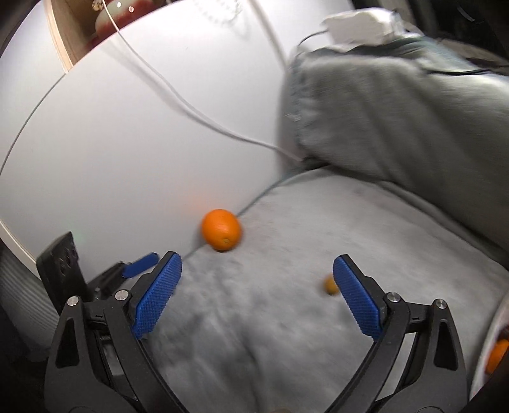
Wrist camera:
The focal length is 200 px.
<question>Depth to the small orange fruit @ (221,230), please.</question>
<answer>292 millimeters from the camera.</answer>
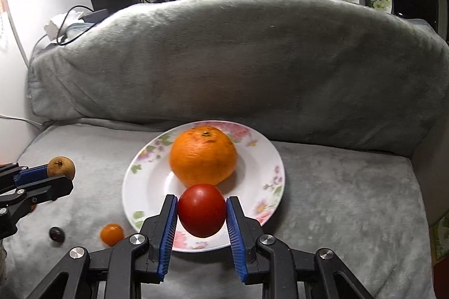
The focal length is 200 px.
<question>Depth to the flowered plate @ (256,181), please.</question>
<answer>213 millimeters from the camera.</answer>
